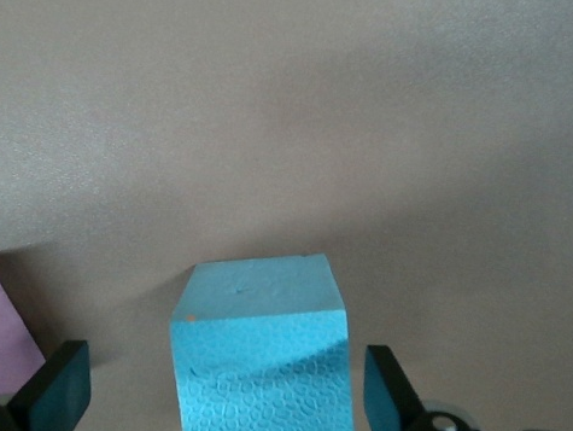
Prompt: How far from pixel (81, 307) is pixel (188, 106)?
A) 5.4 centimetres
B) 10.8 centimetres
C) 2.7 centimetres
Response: B) 10.8 centimetres

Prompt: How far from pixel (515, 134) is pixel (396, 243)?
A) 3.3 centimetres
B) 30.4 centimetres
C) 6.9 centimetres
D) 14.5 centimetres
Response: C) 6.9 centimetres

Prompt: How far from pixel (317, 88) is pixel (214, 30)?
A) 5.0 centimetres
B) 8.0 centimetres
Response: A) 5.0 centimetres

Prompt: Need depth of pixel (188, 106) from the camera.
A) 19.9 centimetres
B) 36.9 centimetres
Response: A) 19.9 centimetres

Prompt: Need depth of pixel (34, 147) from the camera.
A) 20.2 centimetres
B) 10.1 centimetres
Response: A) 20.2 centimetres

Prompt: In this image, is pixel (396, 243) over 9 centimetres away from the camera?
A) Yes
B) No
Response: A) Yes

